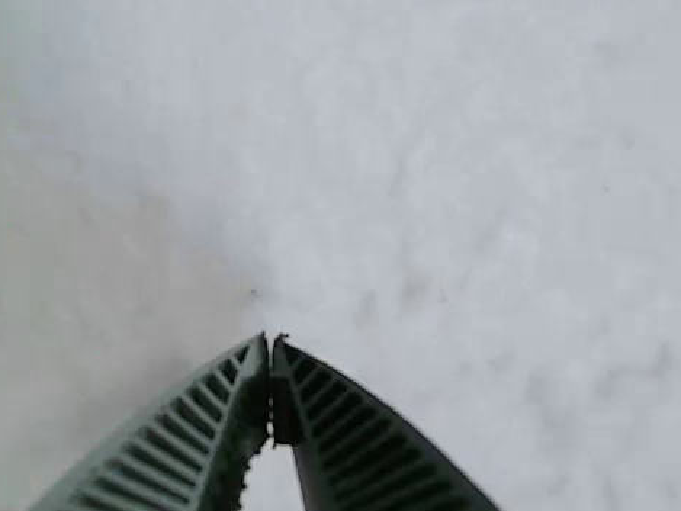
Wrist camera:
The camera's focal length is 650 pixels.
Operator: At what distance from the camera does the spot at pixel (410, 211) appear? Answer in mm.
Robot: 141
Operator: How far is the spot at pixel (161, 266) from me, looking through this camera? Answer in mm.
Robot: 139
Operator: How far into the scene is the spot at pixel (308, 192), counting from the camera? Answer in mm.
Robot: 140
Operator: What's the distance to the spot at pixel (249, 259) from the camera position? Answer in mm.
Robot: 140
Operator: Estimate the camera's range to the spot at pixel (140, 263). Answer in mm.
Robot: 139
